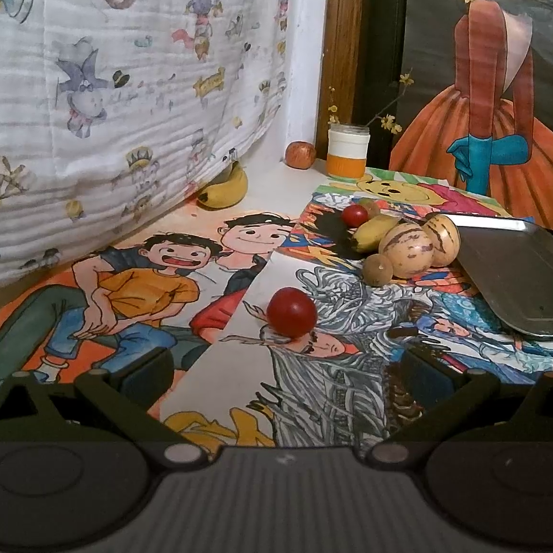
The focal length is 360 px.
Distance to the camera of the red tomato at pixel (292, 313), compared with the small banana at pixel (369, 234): closer.
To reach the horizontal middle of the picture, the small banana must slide left.
